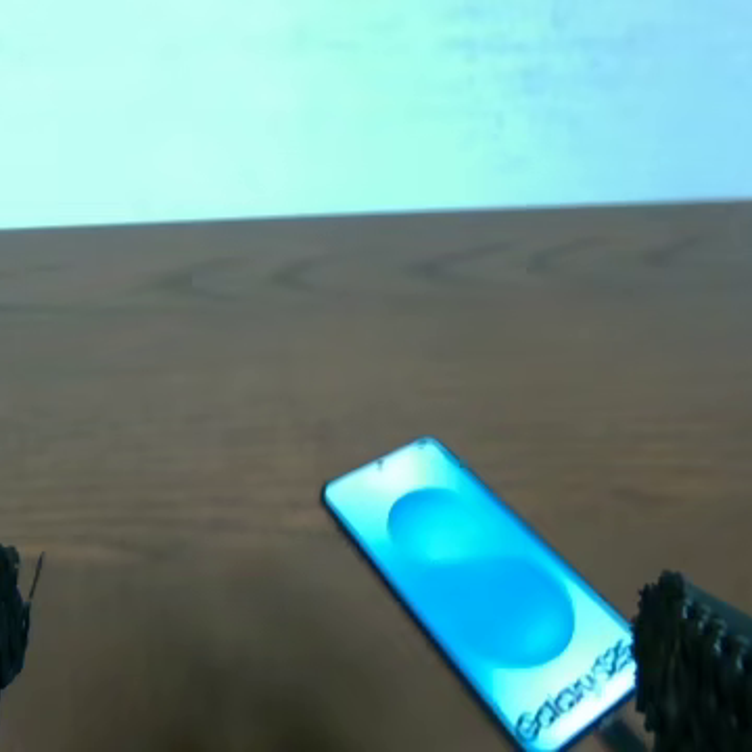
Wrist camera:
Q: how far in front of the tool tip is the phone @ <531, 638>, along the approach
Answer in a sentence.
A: Along the gripper's pointing direction, the phone @ <531, 638> lies ahead of the fingertips by 13.4 cm.
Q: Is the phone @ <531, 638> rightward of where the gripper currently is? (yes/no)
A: yes
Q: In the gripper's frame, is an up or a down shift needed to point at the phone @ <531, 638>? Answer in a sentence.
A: In the tool frame, the vertical direction toward the phone @ <531, 638> is down.
